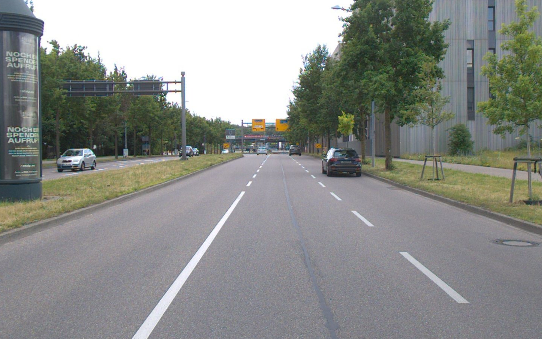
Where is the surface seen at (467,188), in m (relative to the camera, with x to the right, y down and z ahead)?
(6.55, 0.59, 20.06)

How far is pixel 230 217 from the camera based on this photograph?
1305 centimetres

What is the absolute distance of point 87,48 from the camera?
5577cm

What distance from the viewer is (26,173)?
15.0m

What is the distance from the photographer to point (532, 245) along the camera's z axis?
9.50 meters

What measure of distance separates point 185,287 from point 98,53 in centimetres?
6275

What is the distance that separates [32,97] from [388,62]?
72.2 feet

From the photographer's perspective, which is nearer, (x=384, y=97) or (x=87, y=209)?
(x=87, y=209)

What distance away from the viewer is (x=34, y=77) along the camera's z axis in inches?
597

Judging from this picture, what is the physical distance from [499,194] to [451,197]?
1.39m

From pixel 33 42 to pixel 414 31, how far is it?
24.8 m

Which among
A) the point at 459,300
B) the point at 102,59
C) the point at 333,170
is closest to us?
the point at 459,300

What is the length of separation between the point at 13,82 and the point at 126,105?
61.2 metres

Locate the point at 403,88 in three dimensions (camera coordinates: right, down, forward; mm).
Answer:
(7146, -4128, 32177)

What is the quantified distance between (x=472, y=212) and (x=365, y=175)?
675 inches

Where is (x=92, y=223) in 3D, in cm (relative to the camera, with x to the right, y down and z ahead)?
(-347, 99, 1190)

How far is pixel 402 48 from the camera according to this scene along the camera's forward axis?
3293 centimetres

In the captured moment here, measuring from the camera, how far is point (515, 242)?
991cm

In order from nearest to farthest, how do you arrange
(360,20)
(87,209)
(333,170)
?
1. (87,209)
2. (333,170)
3. (360,20)

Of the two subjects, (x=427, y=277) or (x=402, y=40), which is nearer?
(x=427, y=277)

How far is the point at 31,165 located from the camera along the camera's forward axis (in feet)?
49.6

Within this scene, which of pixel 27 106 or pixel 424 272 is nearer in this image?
pixel 424 272

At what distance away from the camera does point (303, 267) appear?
7.77 m
